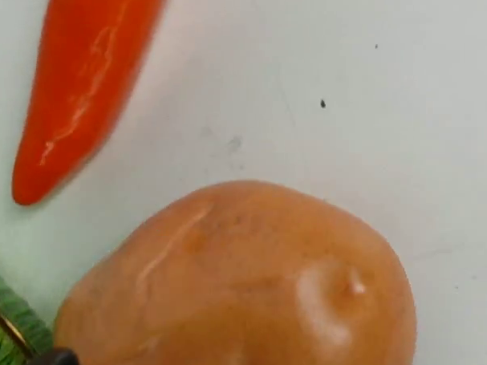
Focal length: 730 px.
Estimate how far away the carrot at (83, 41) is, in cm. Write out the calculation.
Physical size ≈ 2.6 cm
Endpoints: (43, 24), (140, 67)
Size in the image = √((140 − 43)² + (67 − 24)²) = 106 px
Distance from the camera = focal length × physical size ÷ size in the image = 730 × 2.6 ÷ 106 = 17.9 cm
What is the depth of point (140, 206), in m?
0.209
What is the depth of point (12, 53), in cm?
20.6
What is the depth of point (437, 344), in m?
0.197
